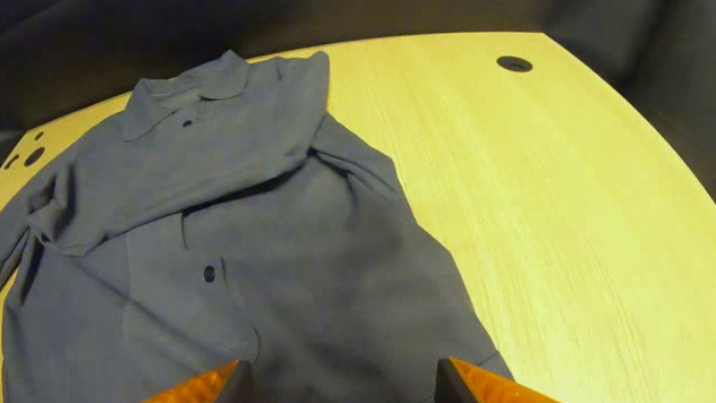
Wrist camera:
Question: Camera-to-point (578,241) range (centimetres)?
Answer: ~26.4 cm.

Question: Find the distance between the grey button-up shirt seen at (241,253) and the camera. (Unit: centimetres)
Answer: ~28.7 cm.

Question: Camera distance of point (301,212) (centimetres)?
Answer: ~31.6 cm.

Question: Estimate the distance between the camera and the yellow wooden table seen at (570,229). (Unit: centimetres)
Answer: ~27.4 cm.

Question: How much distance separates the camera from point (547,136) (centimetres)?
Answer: ~35.6 cm.

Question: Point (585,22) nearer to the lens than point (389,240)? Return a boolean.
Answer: False

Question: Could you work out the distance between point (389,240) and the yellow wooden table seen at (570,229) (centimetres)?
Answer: ~16.0 cm.

